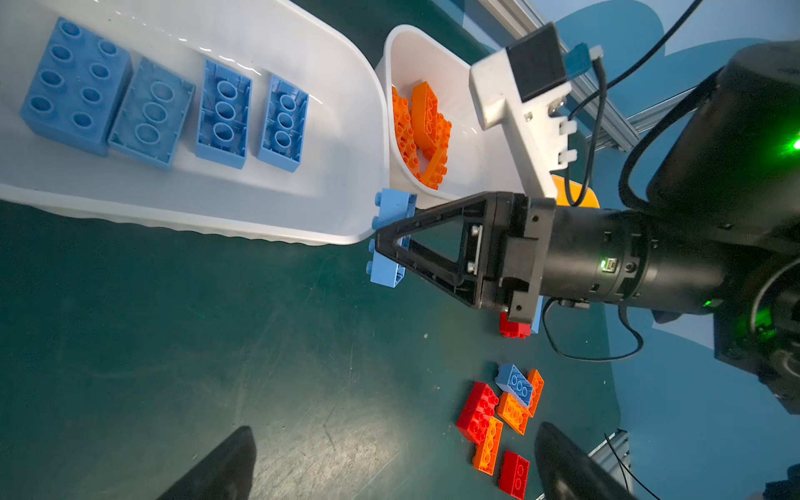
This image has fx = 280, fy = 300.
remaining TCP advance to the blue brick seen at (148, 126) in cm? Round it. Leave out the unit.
14
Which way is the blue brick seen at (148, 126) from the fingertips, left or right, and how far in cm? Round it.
left by 16
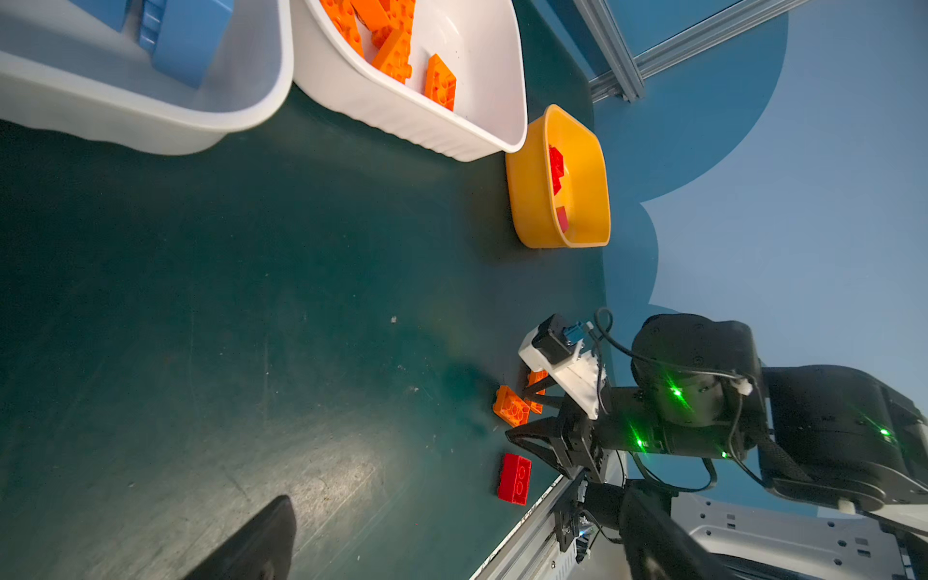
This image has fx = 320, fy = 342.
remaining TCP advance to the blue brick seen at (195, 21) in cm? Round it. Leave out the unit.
11
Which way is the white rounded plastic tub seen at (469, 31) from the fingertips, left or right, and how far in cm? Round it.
right by 1
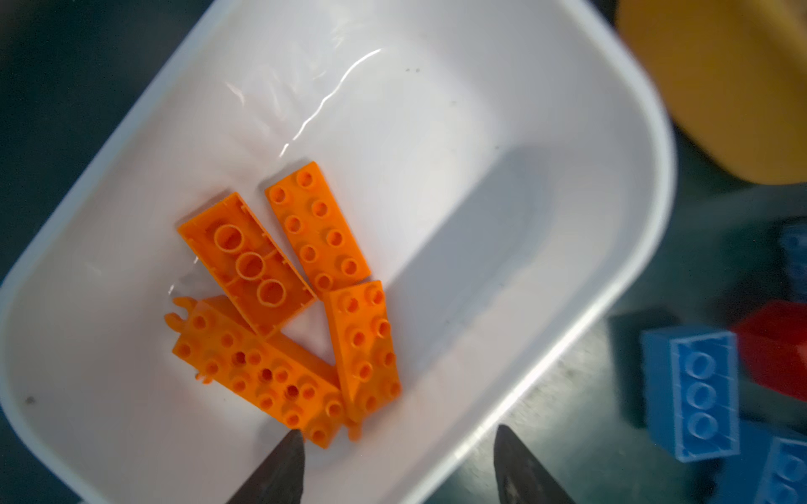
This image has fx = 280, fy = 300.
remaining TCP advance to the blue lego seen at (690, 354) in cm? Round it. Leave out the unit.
6
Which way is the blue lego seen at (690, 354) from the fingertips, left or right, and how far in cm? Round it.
right by 16
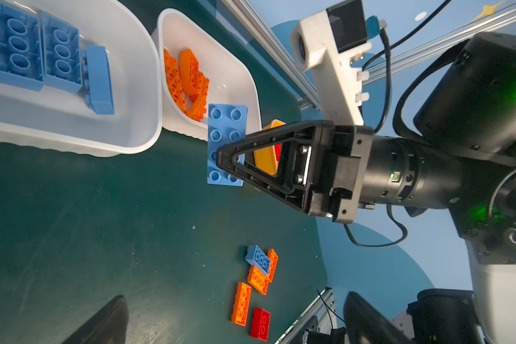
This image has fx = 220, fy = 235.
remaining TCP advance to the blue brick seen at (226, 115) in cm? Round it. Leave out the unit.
12
